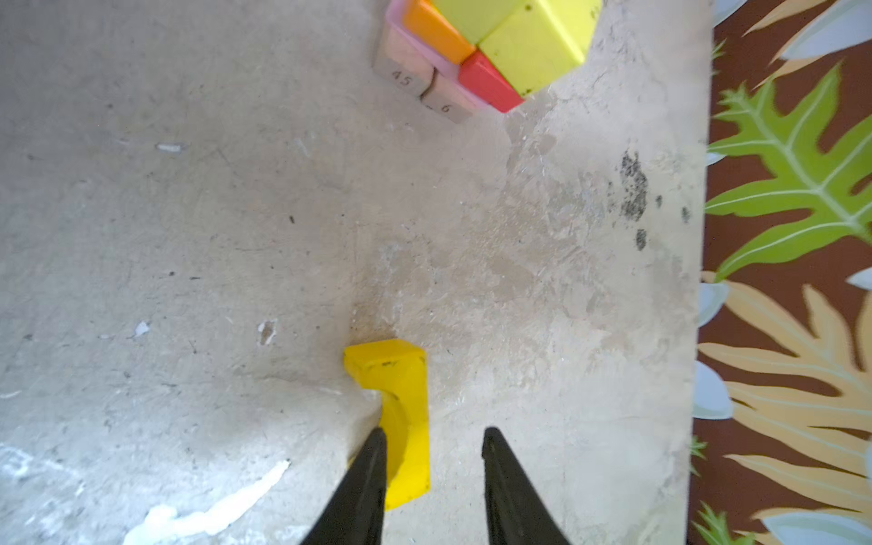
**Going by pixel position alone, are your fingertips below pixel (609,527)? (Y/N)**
N

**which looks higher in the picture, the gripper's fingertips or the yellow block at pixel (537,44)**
the yellow block at pixel (537,44)

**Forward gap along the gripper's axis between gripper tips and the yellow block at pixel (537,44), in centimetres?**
7.1

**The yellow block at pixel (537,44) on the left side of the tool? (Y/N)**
N

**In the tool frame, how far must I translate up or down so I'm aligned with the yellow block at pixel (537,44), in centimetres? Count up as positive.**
10.6

